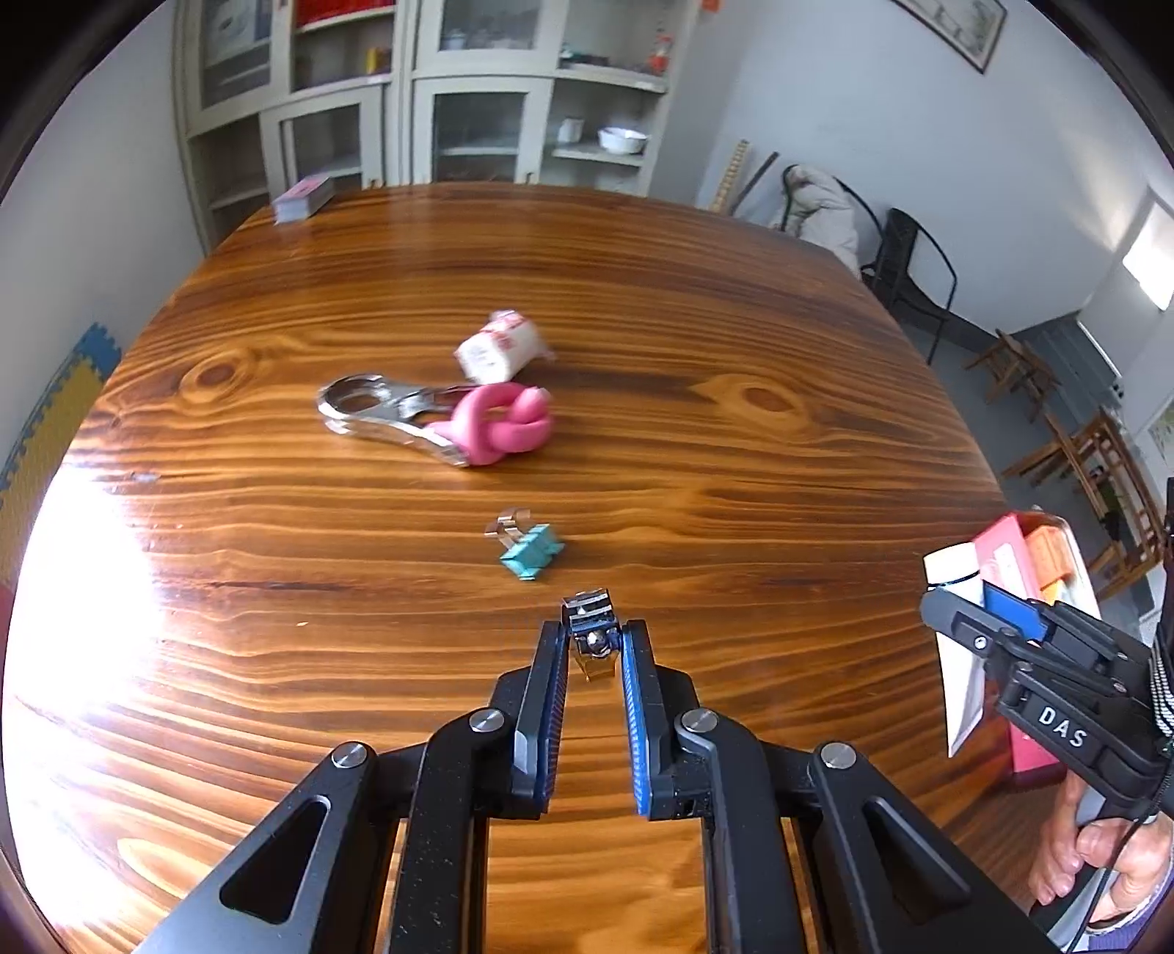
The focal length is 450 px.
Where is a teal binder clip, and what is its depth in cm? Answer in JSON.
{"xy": [532, 548], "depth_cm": 22.4}
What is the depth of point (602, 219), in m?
0.48
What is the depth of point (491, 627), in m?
0.21
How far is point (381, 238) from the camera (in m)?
0.39
